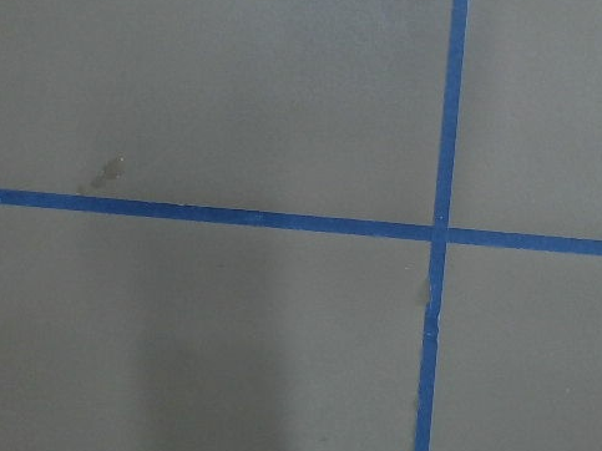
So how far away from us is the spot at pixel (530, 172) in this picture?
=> About 36.6 centimetres.
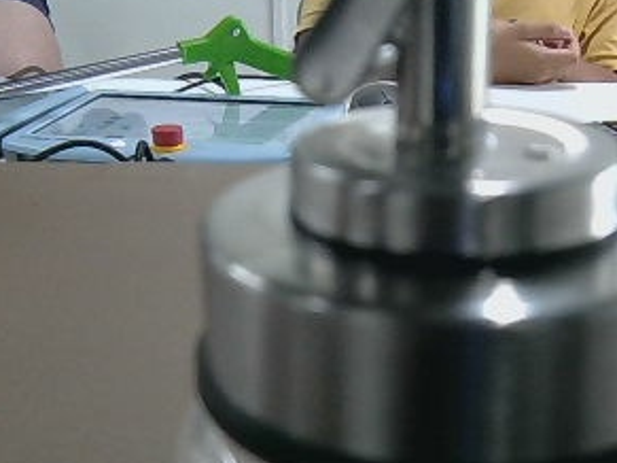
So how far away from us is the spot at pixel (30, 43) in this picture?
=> About 150.6 centimetres.
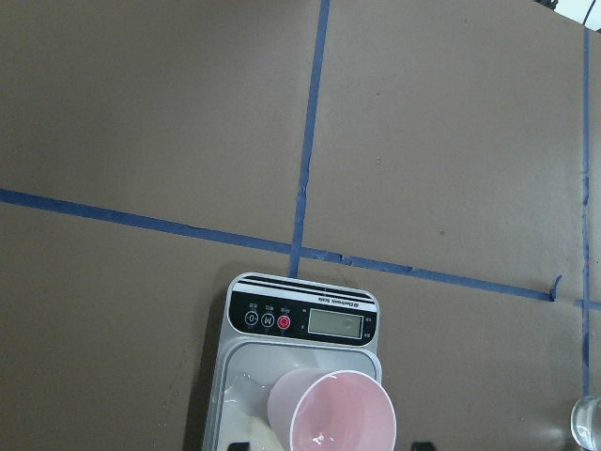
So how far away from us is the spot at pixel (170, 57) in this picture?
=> About 40.2 centimetres.
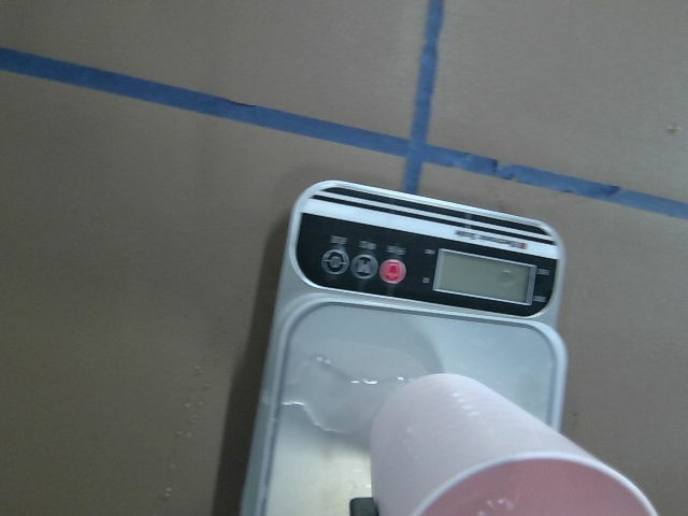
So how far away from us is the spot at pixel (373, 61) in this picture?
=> About 26.6 centimetres.
